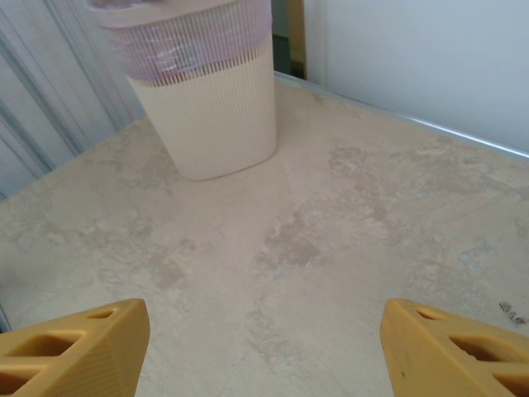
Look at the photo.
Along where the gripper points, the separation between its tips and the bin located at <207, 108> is 42.7 centimetres.
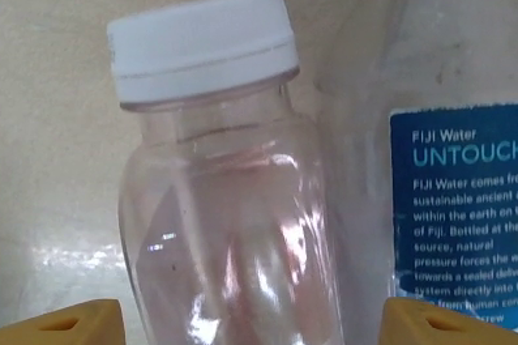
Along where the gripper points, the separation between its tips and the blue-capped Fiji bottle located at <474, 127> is 1.6 centimetres.
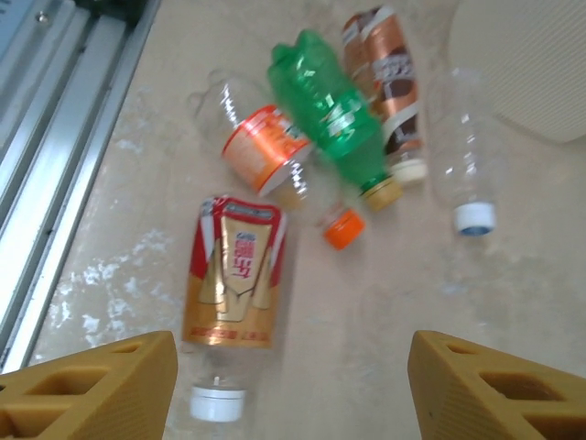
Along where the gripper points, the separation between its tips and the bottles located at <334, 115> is 21.5 centimetres.
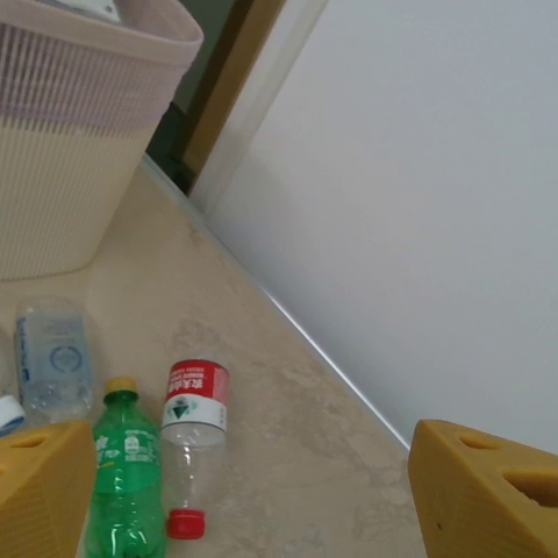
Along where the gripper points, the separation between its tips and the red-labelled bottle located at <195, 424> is 24.4 centimetres.
